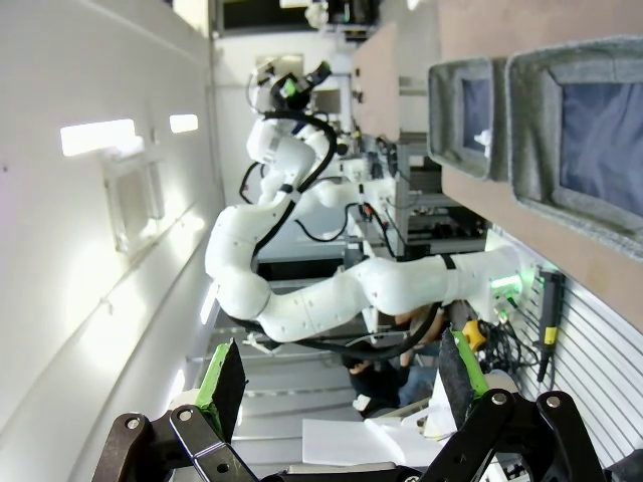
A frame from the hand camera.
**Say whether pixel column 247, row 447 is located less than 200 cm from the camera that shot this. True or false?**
false

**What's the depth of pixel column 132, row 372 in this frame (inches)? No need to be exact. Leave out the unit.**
92

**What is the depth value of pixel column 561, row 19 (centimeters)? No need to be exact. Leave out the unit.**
38

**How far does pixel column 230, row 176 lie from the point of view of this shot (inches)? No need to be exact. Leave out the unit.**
228

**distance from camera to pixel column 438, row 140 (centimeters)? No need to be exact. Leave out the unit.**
81

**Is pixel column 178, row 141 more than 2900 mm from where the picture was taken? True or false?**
true

